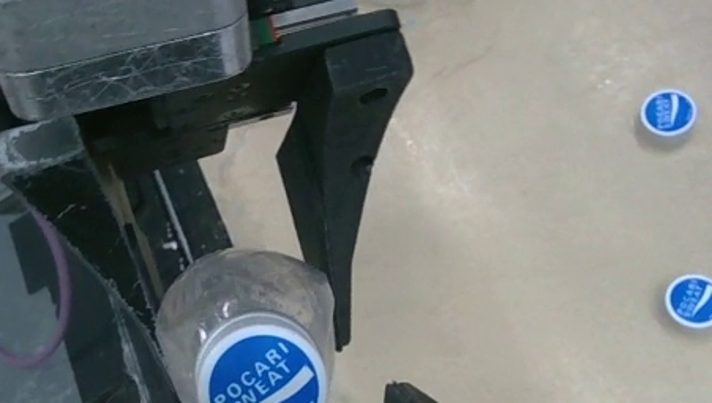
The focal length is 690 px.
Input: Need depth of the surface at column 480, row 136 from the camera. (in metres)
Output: 0.459 m.
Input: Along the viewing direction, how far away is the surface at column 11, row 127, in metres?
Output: 0.434 m.
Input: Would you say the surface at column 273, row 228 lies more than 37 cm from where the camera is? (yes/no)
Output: Yes.
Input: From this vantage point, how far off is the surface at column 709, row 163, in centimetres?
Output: 42.1 cm.
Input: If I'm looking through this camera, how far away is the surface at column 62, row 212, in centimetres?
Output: 17.2 cm.
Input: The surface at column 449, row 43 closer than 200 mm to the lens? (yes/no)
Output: No.
